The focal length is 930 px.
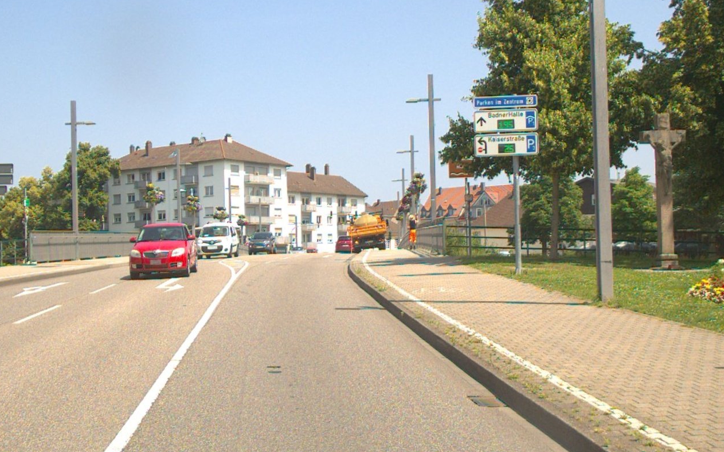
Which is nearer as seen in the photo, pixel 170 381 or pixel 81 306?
pixel 170 381

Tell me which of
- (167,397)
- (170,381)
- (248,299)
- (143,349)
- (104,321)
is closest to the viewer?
(167,397)

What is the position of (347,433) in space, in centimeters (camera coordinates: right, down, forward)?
(-12, 150, 702)

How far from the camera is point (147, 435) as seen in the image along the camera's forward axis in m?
6.90

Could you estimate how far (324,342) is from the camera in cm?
1237

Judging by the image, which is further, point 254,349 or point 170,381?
point 254,349

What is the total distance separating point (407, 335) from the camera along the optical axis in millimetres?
13240

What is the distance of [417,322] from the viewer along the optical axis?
14.1 metres

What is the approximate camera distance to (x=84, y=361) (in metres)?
10.4

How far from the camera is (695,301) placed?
49.6ft

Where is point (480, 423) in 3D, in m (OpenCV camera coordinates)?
(0.95, 1.52, 7.54)

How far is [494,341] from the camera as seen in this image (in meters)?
11.3

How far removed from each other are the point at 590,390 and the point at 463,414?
3.72 ft

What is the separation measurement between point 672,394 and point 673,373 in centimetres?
98

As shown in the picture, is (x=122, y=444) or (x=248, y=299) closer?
(x=122, y=444)

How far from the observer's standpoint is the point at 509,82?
27120 millimetres

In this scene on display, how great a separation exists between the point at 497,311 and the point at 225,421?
25.8 ft

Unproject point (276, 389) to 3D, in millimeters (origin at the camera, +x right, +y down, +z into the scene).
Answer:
(-820, 1481, 8758)

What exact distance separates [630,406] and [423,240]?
126 ft

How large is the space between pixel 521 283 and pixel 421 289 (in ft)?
6.66

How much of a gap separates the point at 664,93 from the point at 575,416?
21412mm

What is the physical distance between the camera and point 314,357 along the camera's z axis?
11020 mm

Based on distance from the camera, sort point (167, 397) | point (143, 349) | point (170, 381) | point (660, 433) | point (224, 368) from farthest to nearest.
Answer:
point (143, 349) > point (224, 368) > point (170, 381) > point (167, 397) > point (660, 433)
